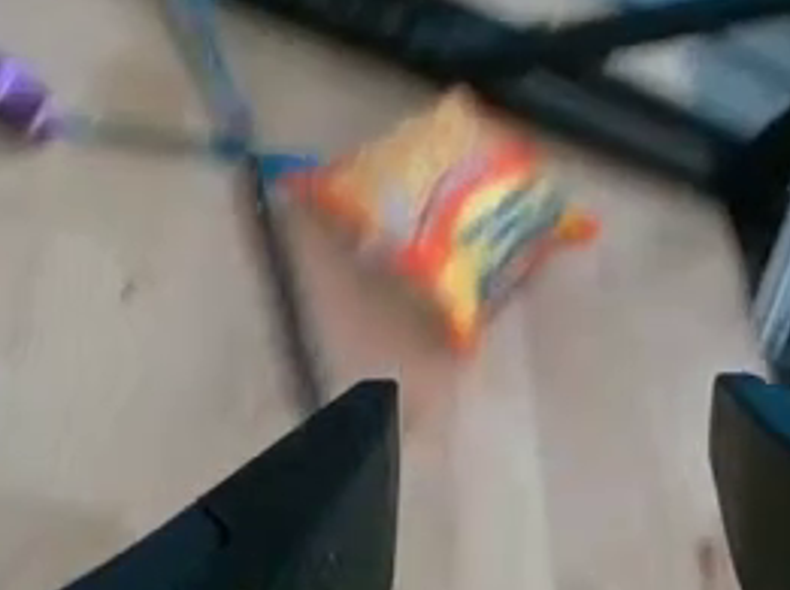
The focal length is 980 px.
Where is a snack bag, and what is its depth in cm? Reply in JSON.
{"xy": [440, 195], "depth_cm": 47.2}
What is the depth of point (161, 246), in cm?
41.3
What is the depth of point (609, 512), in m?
0.47
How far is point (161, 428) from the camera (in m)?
0.37
